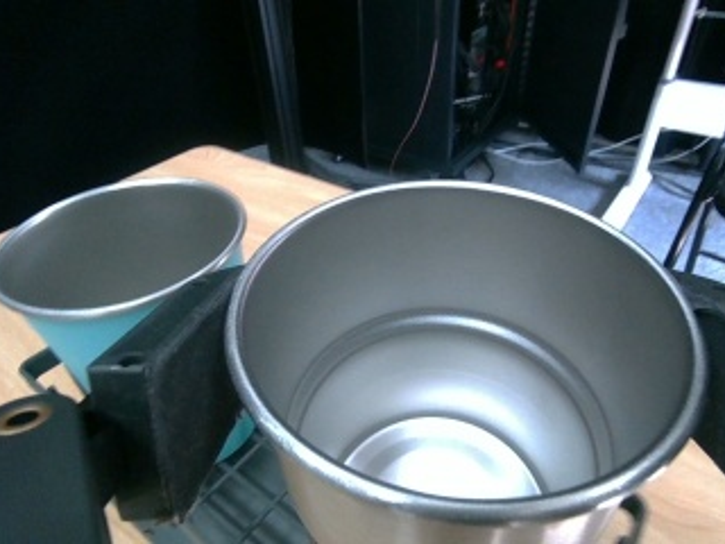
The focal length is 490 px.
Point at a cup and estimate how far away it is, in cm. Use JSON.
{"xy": [91, 261], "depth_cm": 20.8}
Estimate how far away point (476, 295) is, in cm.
11.9
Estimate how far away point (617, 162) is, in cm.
188.8
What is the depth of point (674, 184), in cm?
175.2
